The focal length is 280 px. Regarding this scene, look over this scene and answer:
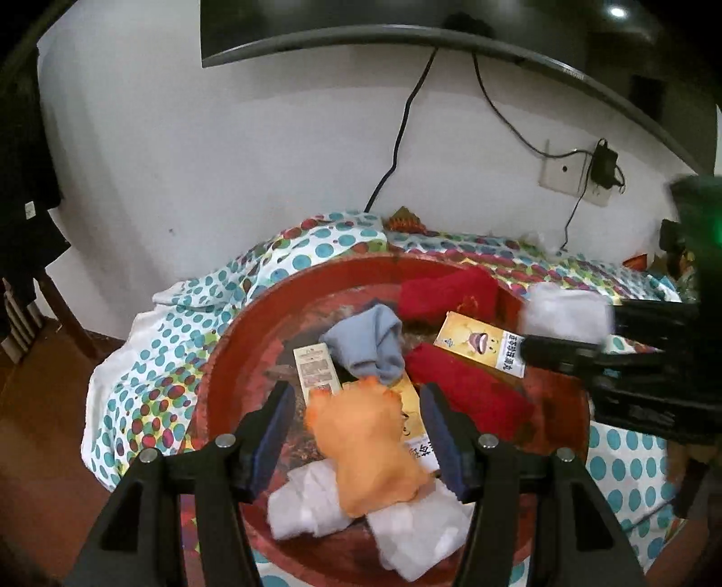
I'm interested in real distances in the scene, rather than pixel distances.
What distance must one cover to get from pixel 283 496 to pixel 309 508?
0.062ft

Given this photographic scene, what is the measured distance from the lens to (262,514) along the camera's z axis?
14.0 cm

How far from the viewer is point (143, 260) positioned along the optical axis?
1.918 ft

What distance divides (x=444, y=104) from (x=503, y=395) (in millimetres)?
387

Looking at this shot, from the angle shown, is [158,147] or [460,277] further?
[158,147]

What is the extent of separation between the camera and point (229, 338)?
22.8 centimetres

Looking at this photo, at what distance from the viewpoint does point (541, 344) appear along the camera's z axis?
0.13 m

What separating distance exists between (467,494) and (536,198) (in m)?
0.49

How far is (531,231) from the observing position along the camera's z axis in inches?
16.43

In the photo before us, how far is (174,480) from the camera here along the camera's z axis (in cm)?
5.8

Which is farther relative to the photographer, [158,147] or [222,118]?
[158,147]

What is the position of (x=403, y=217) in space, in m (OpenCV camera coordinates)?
(0.078, -0.155, 0.437)

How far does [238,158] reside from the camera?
0.40 meters

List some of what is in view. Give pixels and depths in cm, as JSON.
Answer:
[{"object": "white rolls", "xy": [312, 501], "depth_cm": 13.3}, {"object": "grey-blue sock", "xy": [372, 346], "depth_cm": 18.1}, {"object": "orange toy", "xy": [368, 445], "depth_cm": 12.4}]

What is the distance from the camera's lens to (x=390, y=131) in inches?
13.83

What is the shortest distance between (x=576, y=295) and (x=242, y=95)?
50.1 cm

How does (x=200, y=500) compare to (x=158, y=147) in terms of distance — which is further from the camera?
(x=158, y=147)

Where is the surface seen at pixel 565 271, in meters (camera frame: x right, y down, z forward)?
(0.356, -0.069, 0.369)
